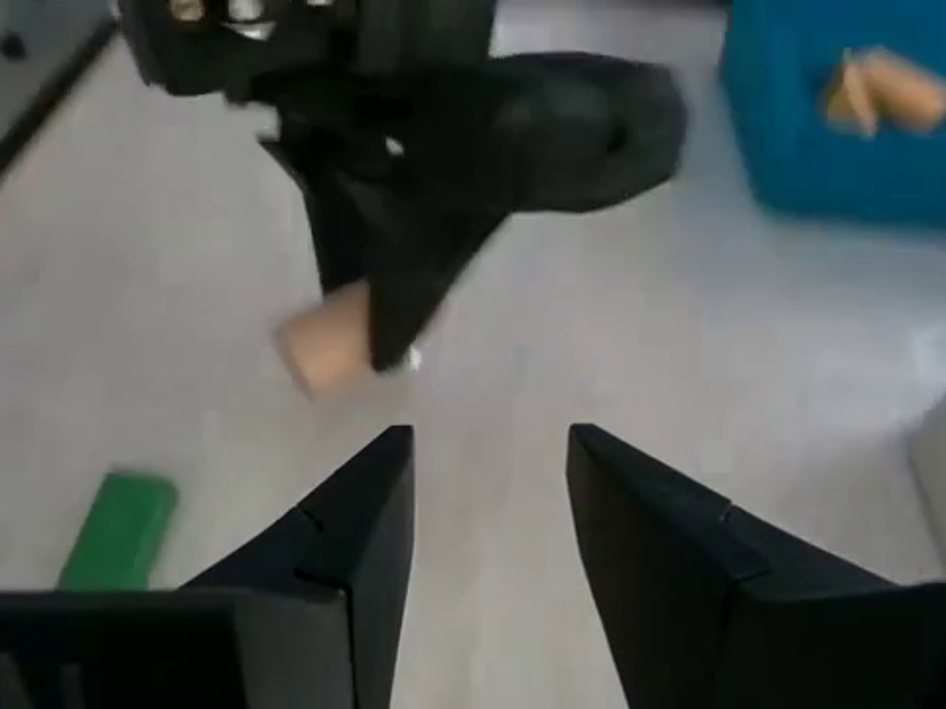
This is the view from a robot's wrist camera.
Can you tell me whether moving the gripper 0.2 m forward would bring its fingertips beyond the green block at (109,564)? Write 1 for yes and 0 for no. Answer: 1
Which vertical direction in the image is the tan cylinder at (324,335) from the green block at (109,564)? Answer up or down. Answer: up
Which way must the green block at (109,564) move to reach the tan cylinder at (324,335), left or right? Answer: right
